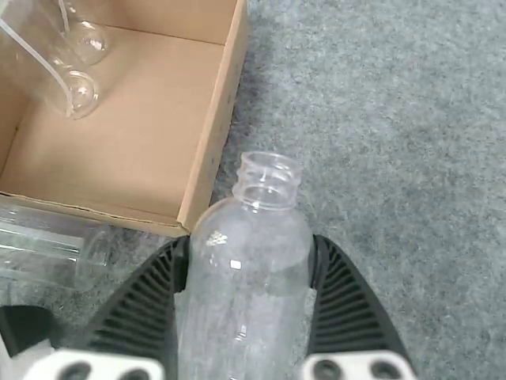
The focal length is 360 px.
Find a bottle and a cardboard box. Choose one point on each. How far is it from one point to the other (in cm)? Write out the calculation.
Bottle: pixel (251, 241), depth ≈ 12.6 cm
Cardboard box: pixel (134, 165), depth ≈ 25.6 cm
Offset across the image ≈ 9.4 cm
Depth offset = 25.6 - 12.6 = 13.0 cm
Total distance = √(offset across the image² + depth offset²) = √(9.4² + 13.0²) = 16.0 cm
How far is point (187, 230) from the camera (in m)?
0.195
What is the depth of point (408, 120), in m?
0.269
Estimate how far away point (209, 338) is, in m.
0.134
